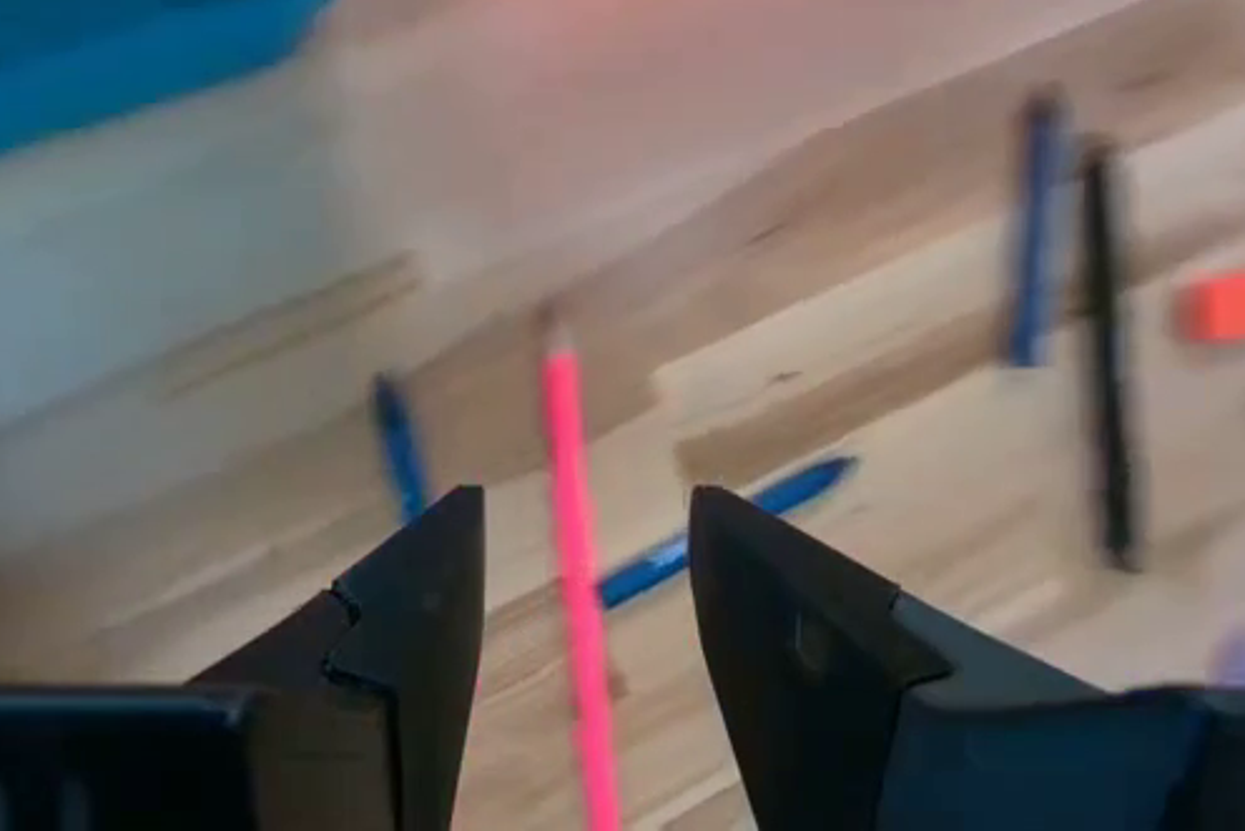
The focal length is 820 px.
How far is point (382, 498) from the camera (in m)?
0.215
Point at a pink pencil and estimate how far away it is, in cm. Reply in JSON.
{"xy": [563, 407], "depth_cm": 22.4}
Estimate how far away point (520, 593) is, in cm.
22.7
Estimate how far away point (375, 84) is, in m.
0.203
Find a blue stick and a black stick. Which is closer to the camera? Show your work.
Blue stick: pixel (658, 566), depth ~ 23.6 cm
Black stick: pixel (1100, 189), depth ~ 26.1 cm
Compare the depths: 23.6 < 26.1
Closer: blue stick
